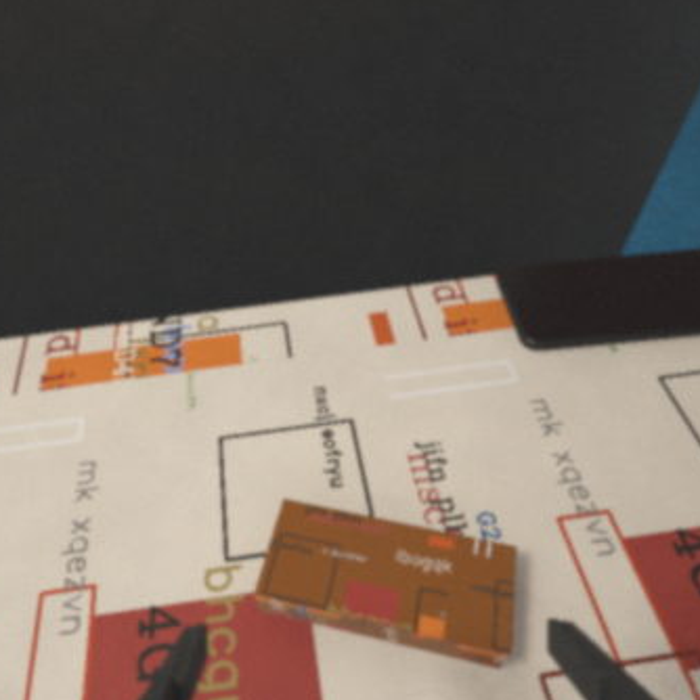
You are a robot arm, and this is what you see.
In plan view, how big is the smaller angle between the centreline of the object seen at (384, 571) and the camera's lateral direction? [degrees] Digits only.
11
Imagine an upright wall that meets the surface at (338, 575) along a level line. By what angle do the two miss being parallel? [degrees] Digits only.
90
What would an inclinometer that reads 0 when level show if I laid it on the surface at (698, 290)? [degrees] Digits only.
0
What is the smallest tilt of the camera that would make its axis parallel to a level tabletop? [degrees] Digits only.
48
